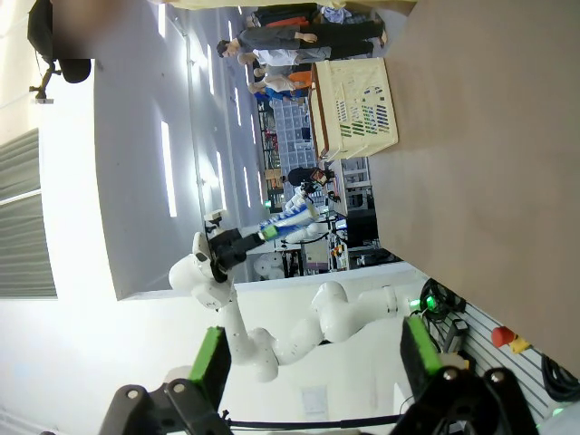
<question>What margin of depth does the spot at pixel [256, 105] have over the spot at pixel [139, 241]?</question>
<answer>~2.96 m.</answer>
<question>Taking depth into account, what's the distance between the spot at pixel [159, 70] and the spot at pixel [245, 128]?</question>
<answer>~2.41 m.</answer>
<question>Say whether the spot at pixel [273, 140] sits closer to the lens than the spot at pixel [106, 359] does.</question>
<answer>No.</answer>
